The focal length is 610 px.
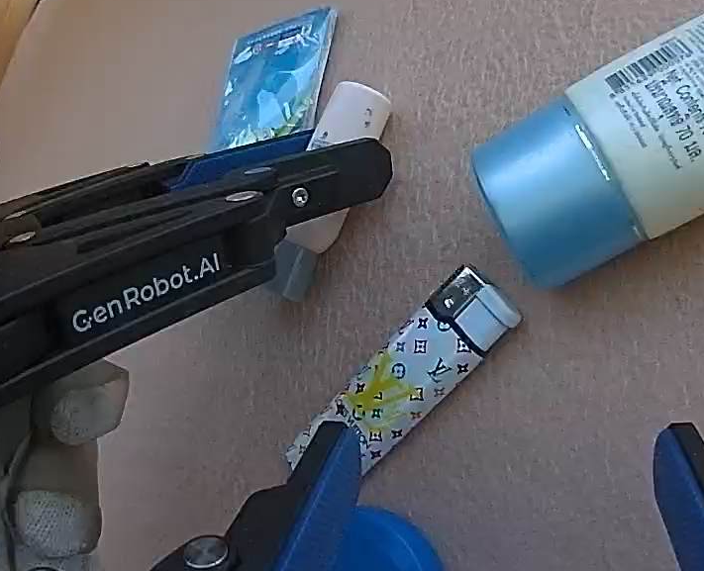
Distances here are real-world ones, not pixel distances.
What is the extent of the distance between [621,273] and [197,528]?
0.565 ft

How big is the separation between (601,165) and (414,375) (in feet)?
0.24

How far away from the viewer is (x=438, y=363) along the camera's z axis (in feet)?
0.51

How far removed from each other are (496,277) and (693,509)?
0.09 meters

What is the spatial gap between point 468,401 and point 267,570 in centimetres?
9.2

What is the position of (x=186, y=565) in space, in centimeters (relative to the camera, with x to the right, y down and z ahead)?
(-2.5, 3.9, 7.9)

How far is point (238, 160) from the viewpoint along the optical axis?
18.7 cm

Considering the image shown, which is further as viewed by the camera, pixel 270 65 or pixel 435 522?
pixel 270 65

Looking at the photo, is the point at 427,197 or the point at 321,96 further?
the point at 321,96

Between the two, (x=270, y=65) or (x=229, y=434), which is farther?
(x=270, y=65)

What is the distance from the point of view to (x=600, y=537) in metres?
0.13

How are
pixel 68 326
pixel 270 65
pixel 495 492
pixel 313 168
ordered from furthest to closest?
pixel 270 65
pixel 313 168
pixel 495 492
pixel 68 326

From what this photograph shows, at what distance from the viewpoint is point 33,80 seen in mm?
471

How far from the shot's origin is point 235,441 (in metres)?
0.21

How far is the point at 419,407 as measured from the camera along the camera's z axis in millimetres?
159

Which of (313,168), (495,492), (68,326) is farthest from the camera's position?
(313,168)

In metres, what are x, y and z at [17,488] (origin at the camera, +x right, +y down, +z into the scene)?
(-0.086, 0.049, 0.130)

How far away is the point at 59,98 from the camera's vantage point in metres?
0.41

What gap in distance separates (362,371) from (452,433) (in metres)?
0.03

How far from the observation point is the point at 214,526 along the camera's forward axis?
206 millimetres

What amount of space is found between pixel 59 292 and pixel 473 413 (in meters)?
0.11

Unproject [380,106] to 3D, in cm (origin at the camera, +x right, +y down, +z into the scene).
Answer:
(0.8, -5.7, 19.0)

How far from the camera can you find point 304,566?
8.6cm
